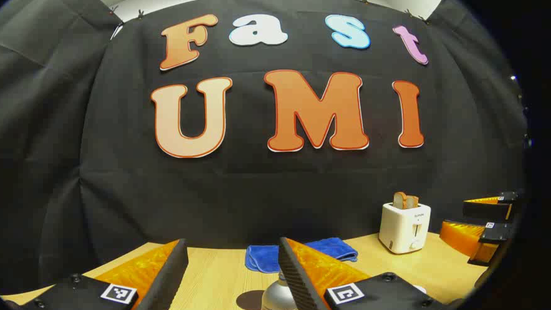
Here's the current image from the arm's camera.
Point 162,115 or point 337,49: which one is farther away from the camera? Point 337,49
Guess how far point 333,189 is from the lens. 25.4 inches
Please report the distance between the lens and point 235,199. 23.5 inches
